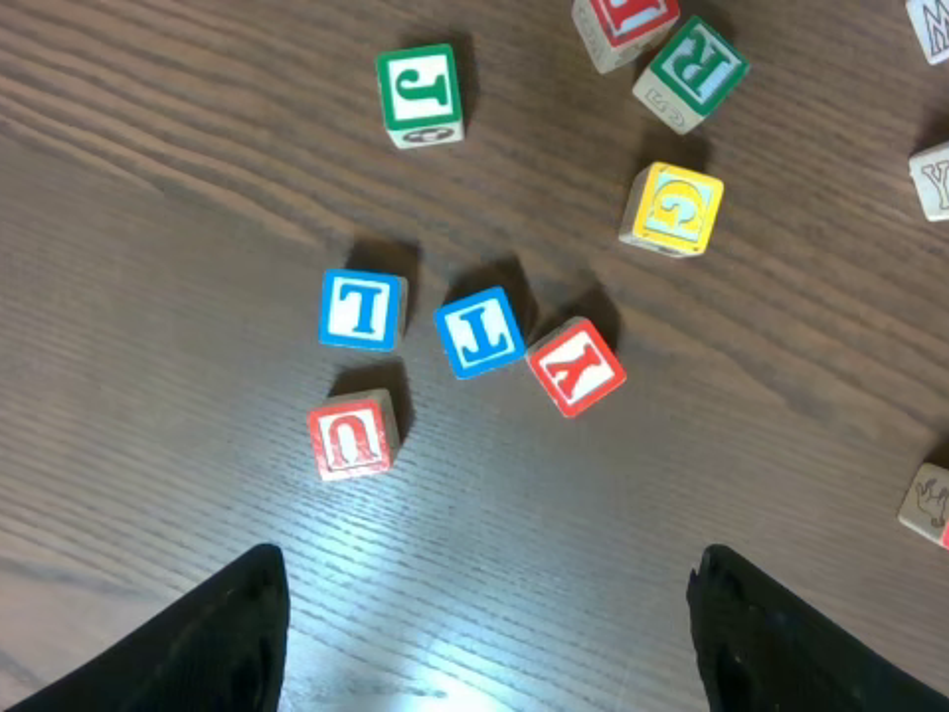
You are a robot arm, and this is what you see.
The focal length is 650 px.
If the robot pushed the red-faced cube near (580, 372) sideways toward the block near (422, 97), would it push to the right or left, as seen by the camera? left
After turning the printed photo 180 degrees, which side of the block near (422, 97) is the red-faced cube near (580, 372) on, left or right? left
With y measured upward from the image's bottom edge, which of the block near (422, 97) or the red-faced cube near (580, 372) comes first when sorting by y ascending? the red-faced cube
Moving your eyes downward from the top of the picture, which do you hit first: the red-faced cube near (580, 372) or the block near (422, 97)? the block
